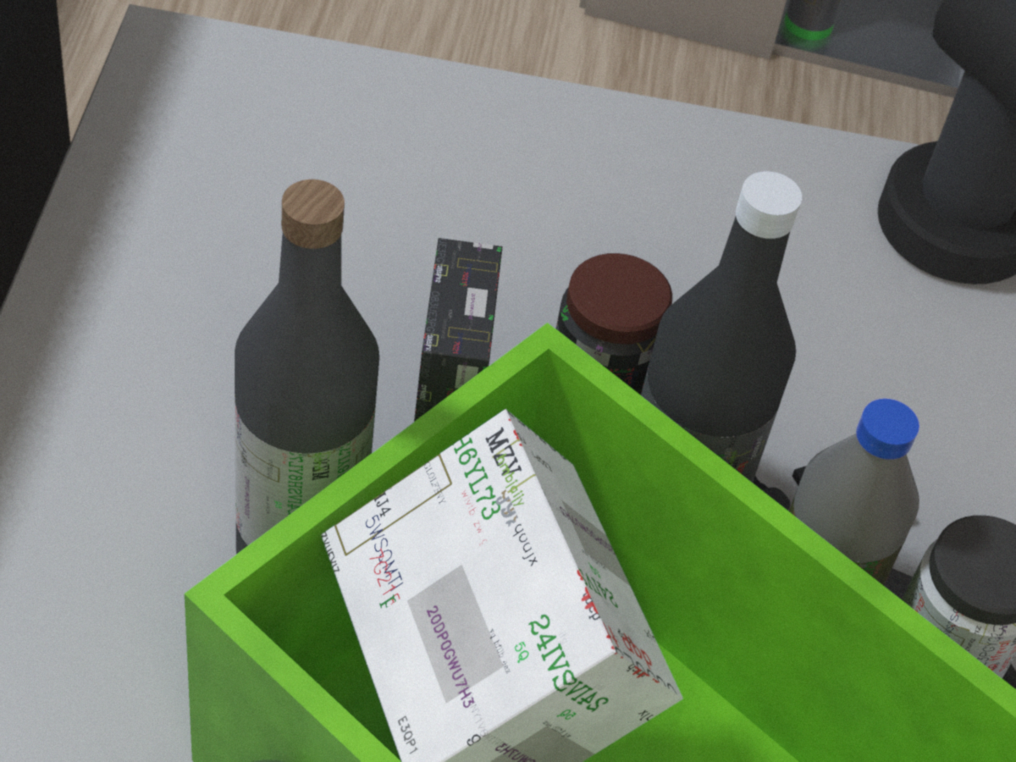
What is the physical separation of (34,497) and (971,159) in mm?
652

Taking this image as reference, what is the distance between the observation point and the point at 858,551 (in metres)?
1.03

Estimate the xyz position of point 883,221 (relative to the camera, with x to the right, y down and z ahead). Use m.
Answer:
(0.267, -0.114, 1.364)

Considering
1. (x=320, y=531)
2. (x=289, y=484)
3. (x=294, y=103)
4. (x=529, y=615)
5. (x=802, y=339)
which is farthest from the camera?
(x=294, y=103)

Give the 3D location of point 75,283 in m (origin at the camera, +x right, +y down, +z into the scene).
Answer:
(-0.285, -0.064, 1.263)

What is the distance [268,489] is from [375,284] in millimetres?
281

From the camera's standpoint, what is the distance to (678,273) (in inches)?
52.18

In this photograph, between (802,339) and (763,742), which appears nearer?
(763,742)

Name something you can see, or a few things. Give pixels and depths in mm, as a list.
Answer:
- box [497,608]: 889 mm

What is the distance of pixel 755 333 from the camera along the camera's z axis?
1.00m

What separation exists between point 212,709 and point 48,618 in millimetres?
166

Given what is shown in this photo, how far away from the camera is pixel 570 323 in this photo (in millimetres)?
1103

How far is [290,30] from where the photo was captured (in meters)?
2.48

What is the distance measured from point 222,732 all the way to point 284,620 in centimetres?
6.6

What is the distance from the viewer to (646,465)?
103.9cm

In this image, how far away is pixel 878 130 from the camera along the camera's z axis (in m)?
2.48

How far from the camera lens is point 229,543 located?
1.15m

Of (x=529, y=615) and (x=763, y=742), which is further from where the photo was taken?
(x=763, y=742)
